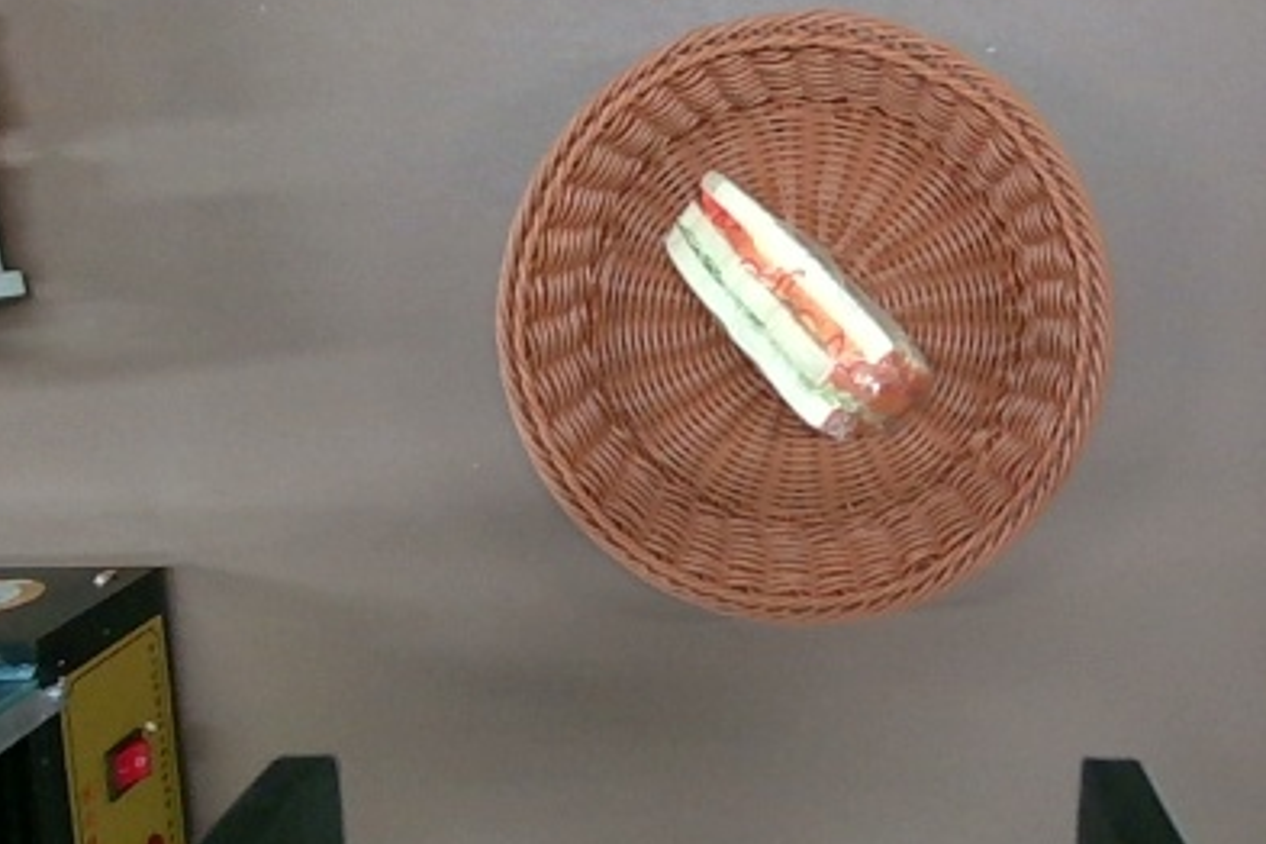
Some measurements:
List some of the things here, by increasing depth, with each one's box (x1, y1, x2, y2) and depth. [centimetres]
- wrapped sandwich: [667, 174, 931, 438]; 54.5 cm
- brown wicker basket: [496, 10, 1111, 622]; 59.9 cm

